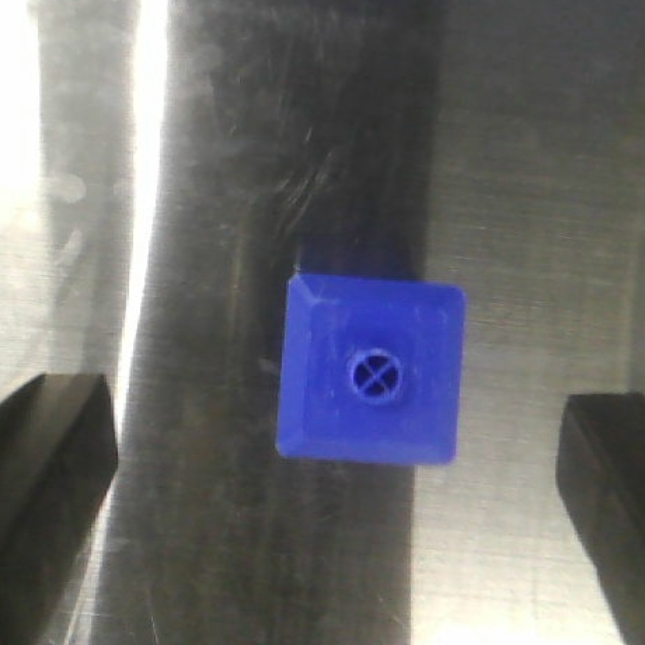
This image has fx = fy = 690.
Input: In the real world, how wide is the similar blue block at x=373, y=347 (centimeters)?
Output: 4.5 cm
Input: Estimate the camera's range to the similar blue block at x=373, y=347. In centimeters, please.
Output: 16.9 cm
